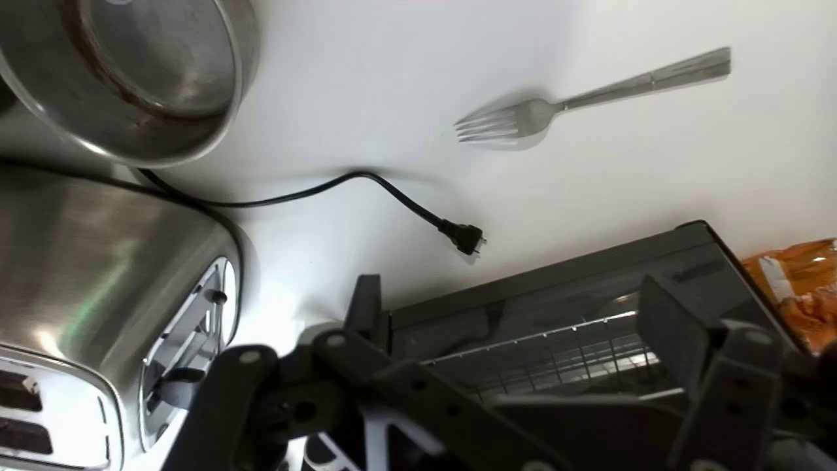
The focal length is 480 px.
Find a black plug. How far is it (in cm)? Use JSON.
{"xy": [464, 237], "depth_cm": 44.2}
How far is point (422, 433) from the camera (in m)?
0.081
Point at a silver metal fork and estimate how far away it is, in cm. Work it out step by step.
Position in the image: (575, 103)
Edges: (458, 136), (731, 64)
Span in the image = sqrt((731 - 458)^2 + (136 - 64)^2) = 282 px
Actual span: about 21.2 cm
Distance = focal length * actual span / span in the image = 480 * 21.2 / 282 = 36.1 cm
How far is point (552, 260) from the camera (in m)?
0.468
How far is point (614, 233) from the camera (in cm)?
45.0
